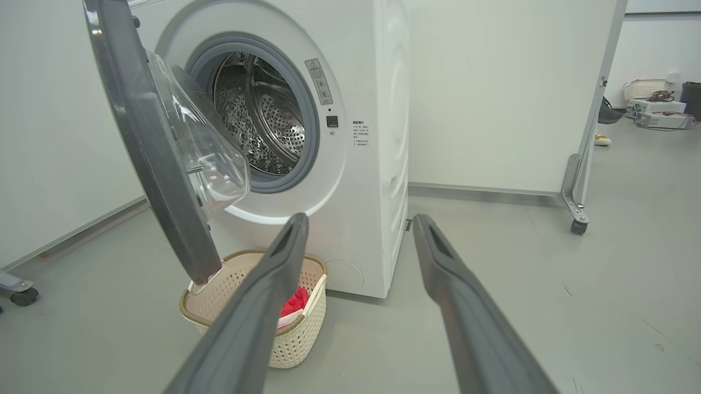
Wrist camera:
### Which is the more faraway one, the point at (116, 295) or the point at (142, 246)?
the point at (142, 246)

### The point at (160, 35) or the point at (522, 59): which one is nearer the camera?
the point at (160, 35)

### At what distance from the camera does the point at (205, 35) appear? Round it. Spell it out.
fifty centimetres

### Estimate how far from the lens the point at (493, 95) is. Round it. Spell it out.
ninety-four centimetres

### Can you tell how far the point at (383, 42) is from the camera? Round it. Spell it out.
forty-five centimetres

